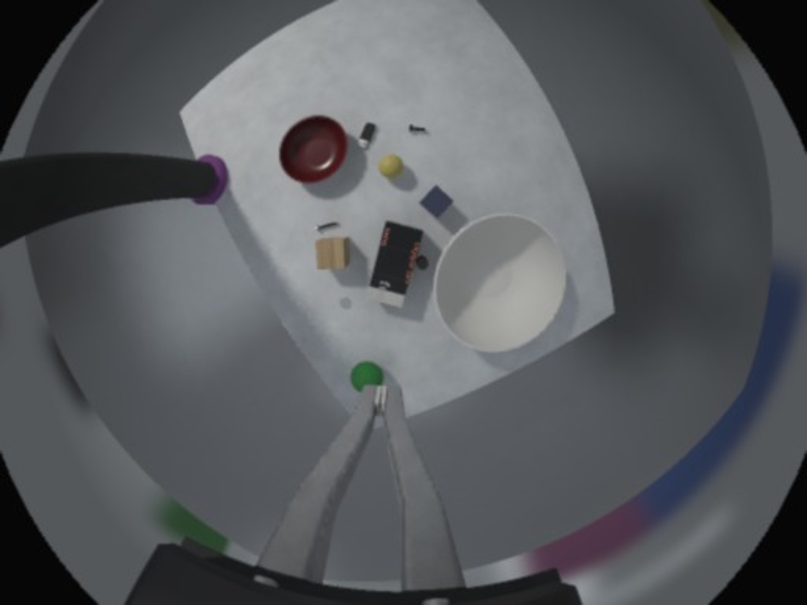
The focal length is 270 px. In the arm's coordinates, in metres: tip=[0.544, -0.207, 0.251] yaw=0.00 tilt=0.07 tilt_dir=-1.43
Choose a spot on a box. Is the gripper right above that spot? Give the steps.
Box: pixel (394, 263)
Where the gripper would land: (395, 274)
Offset right in the image ≈ -0.001 m
Offset up in the image ≈ 0.015 m
Image right, in the arm's axes = (cos(yaw), sin(yaw)) = (cos(0.00), sin(0.00)) = (1.000, 0.000)
Image up, in the arm's axes = (-sin(yaw), cos(yaw)) = (0.000, 1.000)
Move = offset right * image right + offset up * image up = -0.001 * (1.000, 0.000) + 0.015 * (0.000, 1.000) = (-0.001, 0.015) m
Target = tip + move = (0.544, -0.207) + (-0.001, 0.015) = (0.543, -0.192) m
Length of the move = sqrt((-0.001)^2 + 0.015^2) = 0.015 m
Lined up (within 0.02 m)? 0.015 < 0.02, so yes
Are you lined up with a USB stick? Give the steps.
USB stick: pixel (366, 134)
Where the gripper would land: (395, 274)
Offset right in the image ≈ -0.045 m
Offset up in the image ≈ 0.204 m
Image right, in the arm's axes = (cos(yaw), sin(yaw)) = (cos(0.00), sin(0.00)) = (1.000, 0.000)
Image up, in the arm's axes = (-sin(yaw), cos(yaw)) = (0.000, 1.000)
Move = offset right * image right + offset up * image up = -0.045 * (1.000, 0.000) + 0.204 * (0.000, 1.000) = (-0.045, 0.204) m
Target = tip + move = (0.544, -0.207) + (-0.045, 0.204) = (0.499, -0.003) m
Length of the move = sqrt((-0.045)^2 + 0.204^2) = 0.209 m
Lined up (within 0.02 m)? 0.209 >= 0.02, so no
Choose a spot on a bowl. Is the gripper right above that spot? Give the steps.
Bowl: pixel (500, 282)
Where the gripper would land: (395, 274)
Offset right in the image ≈ 0.167 m
Offset up in the image ≈ -0.019 m
Image right, in the arm's axes = (cos(yaw), sin(yaw)) = (cos(0.00), sin(0.00)) = (1.000, 0.000)
Image up, in the arm's axes = (-sin(yaw), cos(yaw)) = (0.000, 1.000)
Move = offset right * image right + offset up * image up = 0.167 * (1.000, 0.000) + (-0.019) * (0.000, 1.000) = (0.167, -0.019) m
Target = tip + move = (0.544, -0.207) + (0.167, -0.019) = (0.711, -0.226) m
Length of the move = sqrt(0.167^2 + (-0.019)^2) = 0.168 m
Lined up (within 0.02 m)? 0.168 >= 0.02, so no
